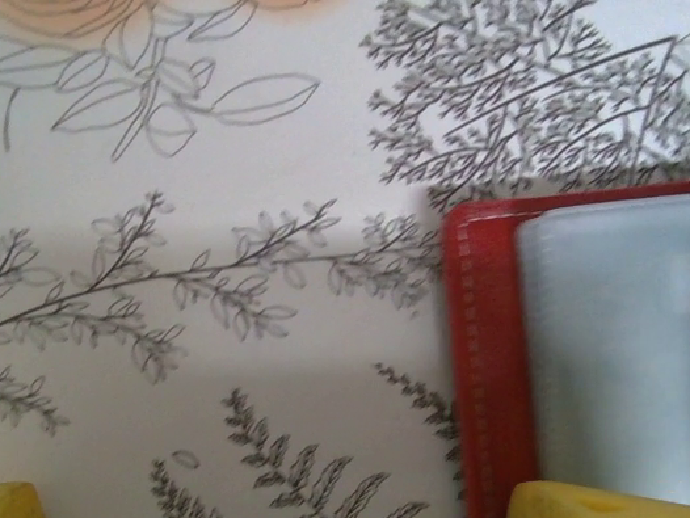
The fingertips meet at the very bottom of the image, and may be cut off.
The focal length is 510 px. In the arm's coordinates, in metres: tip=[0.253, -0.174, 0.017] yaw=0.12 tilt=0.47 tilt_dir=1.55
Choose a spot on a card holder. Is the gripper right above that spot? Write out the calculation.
Card holder: pixel (610, 269)
Where the gripper would land: (291, 494)
Offset right in the picture ≈ 0.056 m
Offset up in the picture ≈ 0.042 m
Picture right, in the arm's axes = (cos(yaw), sin(yaw)) = (cos(0.12), sin(0.12)) = (0.993, 0.120)
Picture up, in the arm's axes = (-sin(yaw), cos(yaw)) = (-0.120, 0.993)
Move = offset right × picture right + offset up × picture up = 0.056 × (0.993, 0.120) + 0.042 × (-0.120, 0.993) = (0.051, 0.048) m
New position = tip + move = (0.253, -0.174) + (0.051, 0.048) = (0.304, -0.126) m
Distance to move = √(0.051² + 0.048²) = 0.070 m
Lined up (within 0.02 m)? 0.070 ≥ 0.02, so no
